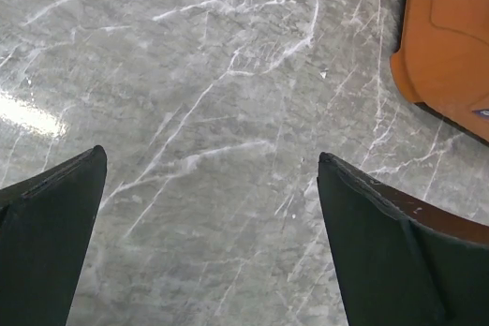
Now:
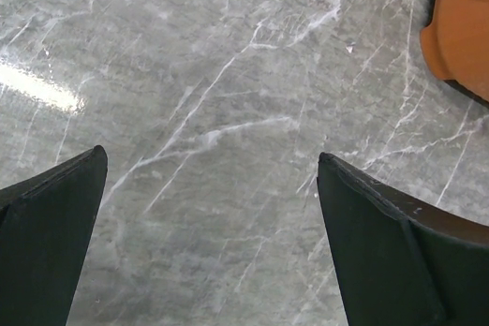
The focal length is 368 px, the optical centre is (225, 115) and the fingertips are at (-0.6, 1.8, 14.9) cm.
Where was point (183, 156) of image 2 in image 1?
[163, 180]
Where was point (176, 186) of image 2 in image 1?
[156, 210]
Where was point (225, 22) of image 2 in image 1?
[203, 50]
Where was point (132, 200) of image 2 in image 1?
[112, 225]
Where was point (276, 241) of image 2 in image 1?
[256, 262]
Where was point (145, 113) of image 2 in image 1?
[126, 139]
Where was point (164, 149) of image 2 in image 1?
[144, 174]
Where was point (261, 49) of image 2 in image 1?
[238, 75]
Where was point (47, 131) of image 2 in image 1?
[28, 158]
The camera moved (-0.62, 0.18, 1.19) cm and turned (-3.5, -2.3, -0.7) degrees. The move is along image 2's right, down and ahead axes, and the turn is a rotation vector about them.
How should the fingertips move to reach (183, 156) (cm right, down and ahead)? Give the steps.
In image 1: (163, 180)
Lens distortion: small
With the camera's turn undone = (163, 180) rotated by (3.5, 2.3, 0.7) degrees = (178, 156)
Disparity in x = 178 - 183 = -5 px, too small to triangulate
Depth by eye: about 29.9 cm
Right of the camera = (x - centre x) * depth / focal length = (183 - 225) * 29.9 / 368 = -3.4 cm
Down from the camera = (y - centre y) * depth / focal length = (156 - 115) * 29.9 / 368 = 3.3 cm
From the fingertips = (right, down, depth) - fingertips = (-3.4, 3.3, 29.9) - (-0.6, 1.8, 14.9) = (-2.8, 1.5, 15.0) cm
Between the fingers? no
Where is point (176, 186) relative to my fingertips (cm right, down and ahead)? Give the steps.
In image 1: (156, 210)
Lens distortion: small
With the camera's turn undone = (156, 210) rotated by (3.5, 2.3, 0.7) degrees = (171, 185)
Disparity in x = 171 - 176 = -5 px, too small to triangulate
Depth by eye: about 29.5 cm
Right of the camera = (x - centre x) * depth / focal length = (176 - 225) * 29.5 / 368 = -3.9 cm
Down from the camera = (y - centre y) * depth / focal length = (186 - 115) * 29.5 / 368 = 5.7 cm
From the fingertips = (right, down, depth) - fingertips = (-3.9, 5.7, 29.5) - (-0.6, 1.8, 14.9) = (-3.3, 3.9, 14.6) cm
Between the fingers? no
